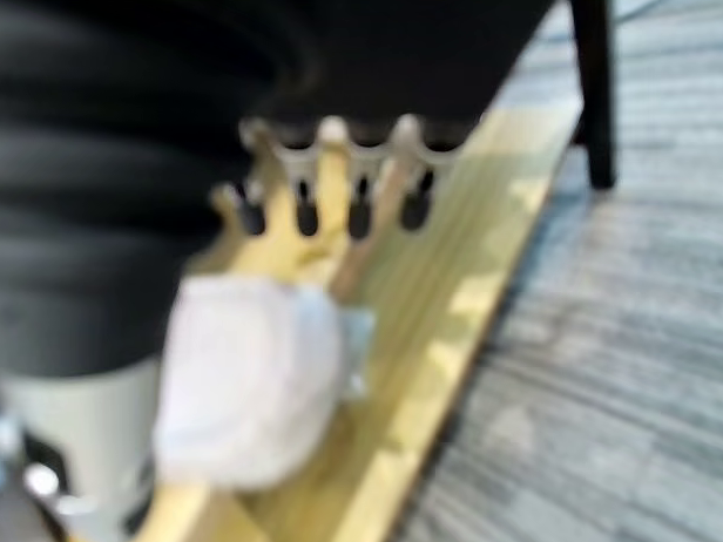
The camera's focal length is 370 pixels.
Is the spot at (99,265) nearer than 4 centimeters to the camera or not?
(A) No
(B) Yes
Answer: A
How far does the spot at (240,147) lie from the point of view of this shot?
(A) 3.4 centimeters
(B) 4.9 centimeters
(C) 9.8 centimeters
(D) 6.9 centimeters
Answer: D
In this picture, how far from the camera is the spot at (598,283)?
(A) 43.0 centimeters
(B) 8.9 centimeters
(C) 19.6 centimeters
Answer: A
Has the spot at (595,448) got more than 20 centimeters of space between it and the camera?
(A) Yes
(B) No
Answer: A
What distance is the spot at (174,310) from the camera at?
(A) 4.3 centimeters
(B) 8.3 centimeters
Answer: B
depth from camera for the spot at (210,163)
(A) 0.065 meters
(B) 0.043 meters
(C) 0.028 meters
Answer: A
